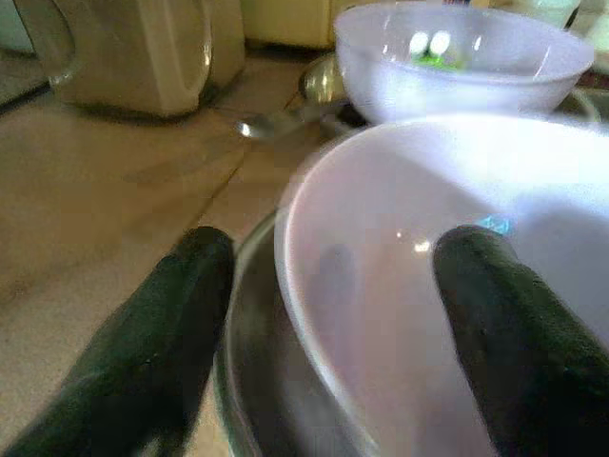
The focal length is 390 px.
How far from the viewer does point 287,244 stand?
0.097 meters

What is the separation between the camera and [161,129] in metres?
0.258

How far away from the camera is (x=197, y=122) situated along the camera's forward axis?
0.866 ft

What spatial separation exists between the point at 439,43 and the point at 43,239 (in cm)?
26.9

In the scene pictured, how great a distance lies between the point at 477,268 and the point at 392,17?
23.0 cm

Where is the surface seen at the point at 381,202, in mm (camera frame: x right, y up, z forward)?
(27, 10, 142)

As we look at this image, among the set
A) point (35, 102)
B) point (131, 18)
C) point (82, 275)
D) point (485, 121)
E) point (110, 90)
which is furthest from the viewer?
point (35, 102)

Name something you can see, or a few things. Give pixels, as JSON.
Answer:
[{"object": "spoon", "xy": [275, 120]}, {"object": "metal dish", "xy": [250, 381]}]

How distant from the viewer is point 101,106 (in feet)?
0.829

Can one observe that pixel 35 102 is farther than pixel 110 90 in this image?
Yes

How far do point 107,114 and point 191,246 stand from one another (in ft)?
0.772

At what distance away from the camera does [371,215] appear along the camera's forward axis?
0.457 ft

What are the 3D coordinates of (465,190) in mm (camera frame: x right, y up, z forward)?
(63, 15, 153)

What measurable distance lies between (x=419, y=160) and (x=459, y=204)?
0.087 ft

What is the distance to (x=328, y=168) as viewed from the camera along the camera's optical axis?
0.118m

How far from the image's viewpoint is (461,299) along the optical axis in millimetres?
83

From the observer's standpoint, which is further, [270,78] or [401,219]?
[270,78]

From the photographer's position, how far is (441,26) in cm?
26.4
